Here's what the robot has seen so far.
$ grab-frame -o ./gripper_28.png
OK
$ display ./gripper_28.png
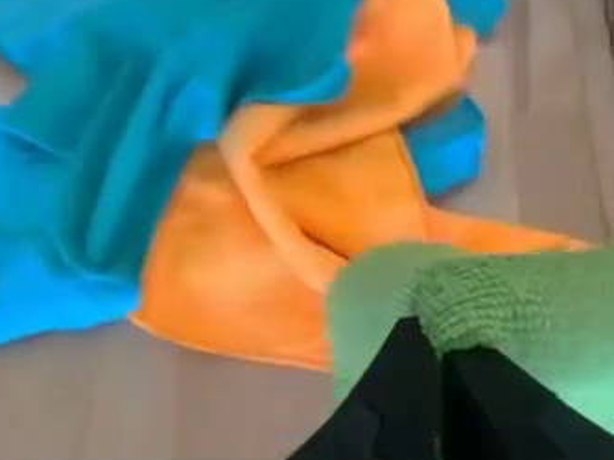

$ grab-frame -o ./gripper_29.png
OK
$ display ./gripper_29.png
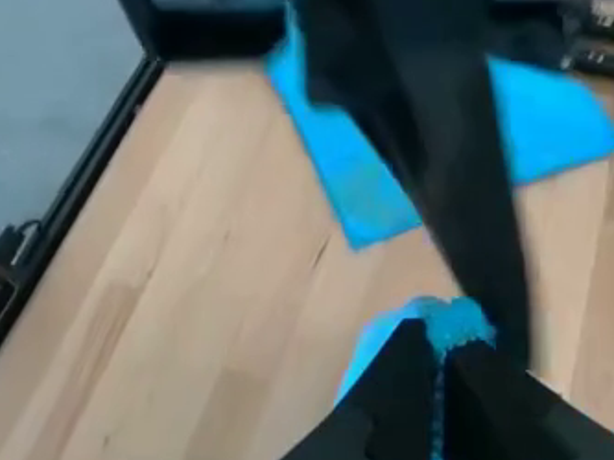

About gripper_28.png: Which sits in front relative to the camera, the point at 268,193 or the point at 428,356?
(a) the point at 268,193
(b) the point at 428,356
(b)

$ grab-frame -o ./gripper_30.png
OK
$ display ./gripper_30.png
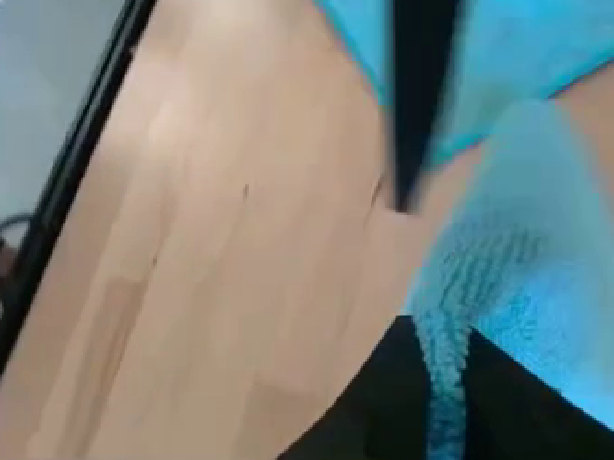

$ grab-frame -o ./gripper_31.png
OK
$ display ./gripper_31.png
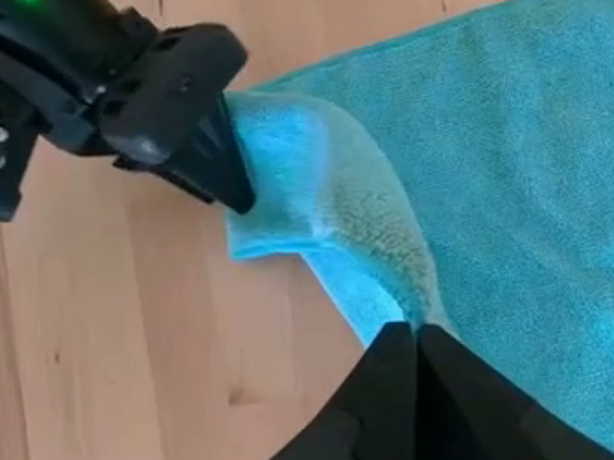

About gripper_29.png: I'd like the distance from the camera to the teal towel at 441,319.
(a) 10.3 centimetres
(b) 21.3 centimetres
(a)

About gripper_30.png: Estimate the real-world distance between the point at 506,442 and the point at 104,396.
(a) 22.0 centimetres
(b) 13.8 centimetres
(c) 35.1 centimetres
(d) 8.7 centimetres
(c)

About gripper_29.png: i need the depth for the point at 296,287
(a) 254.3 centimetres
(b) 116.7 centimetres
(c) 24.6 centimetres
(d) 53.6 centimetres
(d)

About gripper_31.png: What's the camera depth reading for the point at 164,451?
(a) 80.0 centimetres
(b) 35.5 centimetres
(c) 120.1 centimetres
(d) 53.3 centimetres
(b)

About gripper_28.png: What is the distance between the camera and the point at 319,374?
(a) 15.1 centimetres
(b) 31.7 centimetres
(b)

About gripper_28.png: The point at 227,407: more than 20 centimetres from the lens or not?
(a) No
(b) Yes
(b)

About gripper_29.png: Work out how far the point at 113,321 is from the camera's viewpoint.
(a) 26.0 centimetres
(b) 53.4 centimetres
(b)

